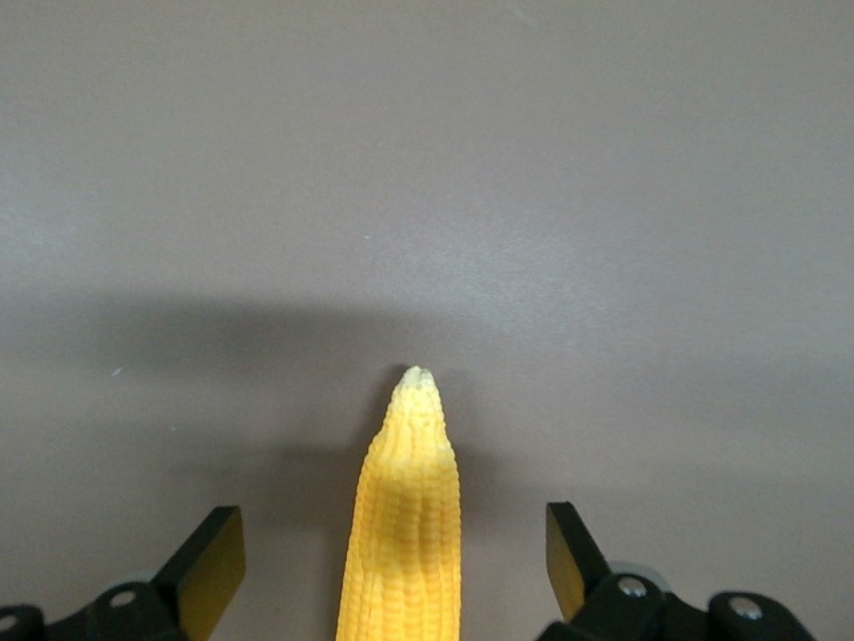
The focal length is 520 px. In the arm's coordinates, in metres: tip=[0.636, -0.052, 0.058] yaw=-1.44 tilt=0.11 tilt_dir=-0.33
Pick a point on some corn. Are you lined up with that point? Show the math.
Corn: pixel (402, 570)
Going straight down, the gripper lands at: (396, 496)
Error right in the picture ≈ 0.002 m
Error up in the picture ≈ -0.025 m
Picture right, in the arm's axes = (cos(yaw), sin(yaw)) = (cos(-1.44), sin(-1.44)) = (0.130, -0.991)
Picture up, in the arm's axes = (-sin(yaw), cos(yaw)) = (0.991, 0.130)
Move = error right × picture right + error up × picture up = 0.002 × (0.130, -0.991) + (-0.025) × (0.991, 0.130) = (-0.025, -0.005) m
Target = tip + move = (0.636, -0.052) + (-0.025, -0.005) = (0.611, -0.057) m
Distance to move = √((-0.025)² + (-0.005)²) = 0.025 m
Lined up (within 0.02 m)? 0.025 ≥ 0.02, so no
